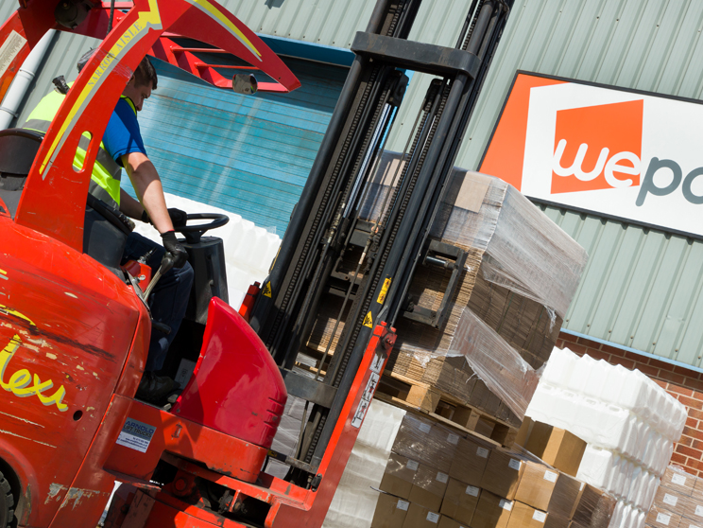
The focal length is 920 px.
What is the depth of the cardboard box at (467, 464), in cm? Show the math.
Opposite edges: (477, 442), (463, 482)
Physical span ≈ 27.5 cm
Apparent span = sqrt((477 - 463)^2 + (482 - 442)^2) = 42 px
Depth = focal length * physical span / apparent span = 920 * 27.5 / 42 = 602.4 cm
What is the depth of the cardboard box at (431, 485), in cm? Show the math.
Opposite edges: (433, 468), (423, 506)
Physical span ≈ 26.3 cm
Apparent span = sqrt((433 - 423)^2 + (506 - 468)^2) = 39 px
Depth = focal length * physical span / apparent span = 920 * 26.3 / 39 = 620.4 cm
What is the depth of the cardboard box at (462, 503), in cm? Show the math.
Opposite edges: (466, 483), (453, 519)
Physical span ≈ 25.2 cm
Apparent span = sqrt((466 - 453)^2 + (519 - 483)^2) = 38 px
Depth = focal length * physical span / apparent span = 920 * 25.2 / 38 = 610.1 cm
